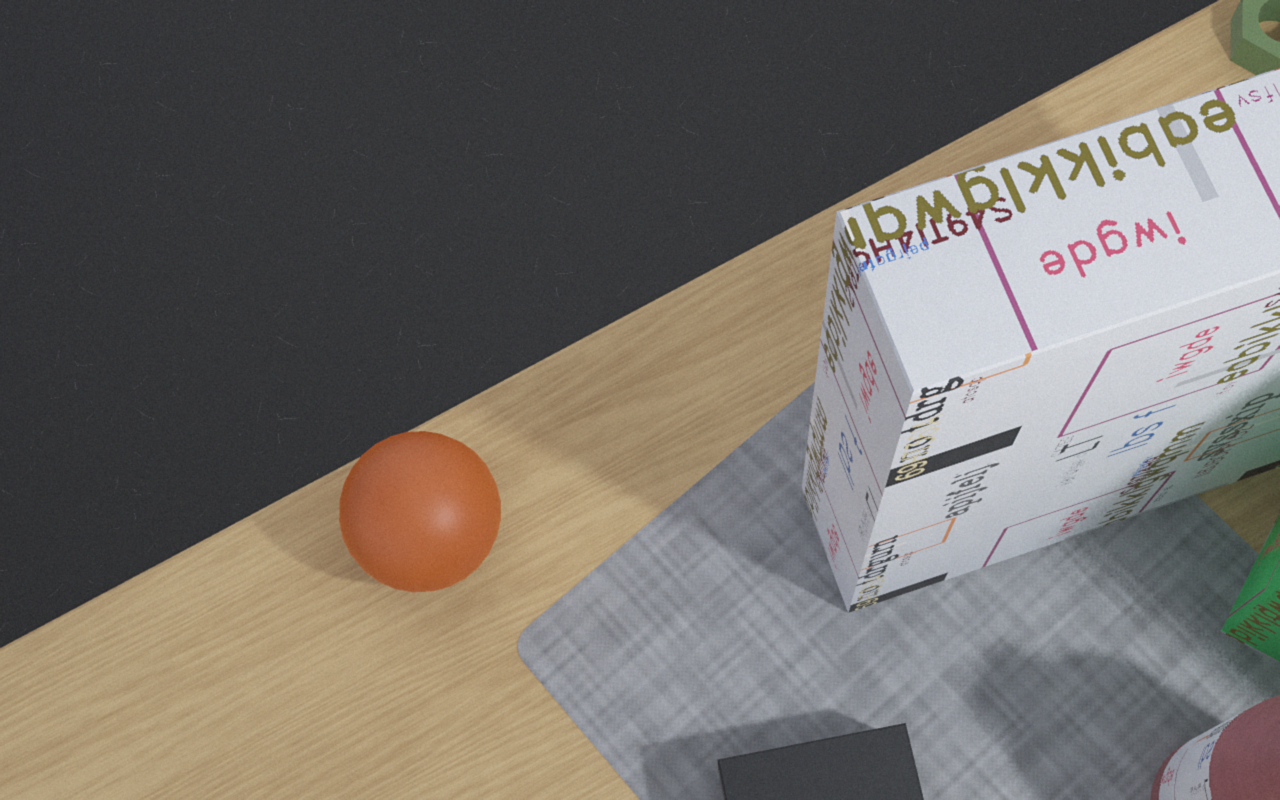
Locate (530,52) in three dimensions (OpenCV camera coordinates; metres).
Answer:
(-0.113, -0.358, 1.708)

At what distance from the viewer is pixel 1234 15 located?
773 millimetres

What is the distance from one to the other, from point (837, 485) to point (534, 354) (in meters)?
1.001

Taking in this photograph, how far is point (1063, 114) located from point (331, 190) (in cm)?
103.5

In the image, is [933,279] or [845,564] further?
[845,564]

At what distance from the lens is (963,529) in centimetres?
61.6

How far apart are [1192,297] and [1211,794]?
0.219 meters

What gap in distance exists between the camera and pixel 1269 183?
17.83 inches

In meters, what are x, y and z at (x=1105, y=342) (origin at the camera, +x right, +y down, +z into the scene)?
(0.127, -0.016, 0.452)

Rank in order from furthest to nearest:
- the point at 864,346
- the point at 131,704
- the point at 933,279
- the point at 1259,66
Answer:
1. the point at 1259,66
2. the point at 131,704
3. the point at 864,346
4. the point at 933,279

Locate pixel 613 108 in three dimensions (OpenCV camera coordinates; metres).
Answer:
(-0.027, -0.296, 1.681)

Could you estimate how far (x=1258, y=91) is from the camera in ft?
1.517

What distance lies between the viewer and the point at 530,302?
161.4 centimetres

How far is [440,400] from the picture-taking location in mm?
1585

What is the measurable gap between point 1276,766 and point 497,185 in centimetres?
121.5

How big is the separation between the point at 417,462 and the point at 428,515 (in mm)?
22

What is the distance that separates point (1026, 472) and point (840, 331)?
0.327 feet

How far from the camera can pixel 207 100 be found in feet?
5.611

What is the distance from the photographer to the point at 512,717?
689 millimetres

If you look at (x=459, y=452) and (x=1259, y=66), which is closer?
(x=459, y=452)

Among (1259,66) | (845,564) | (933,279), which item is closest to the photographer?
(933,279)

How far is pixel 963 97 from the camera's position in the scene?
5.454 ft
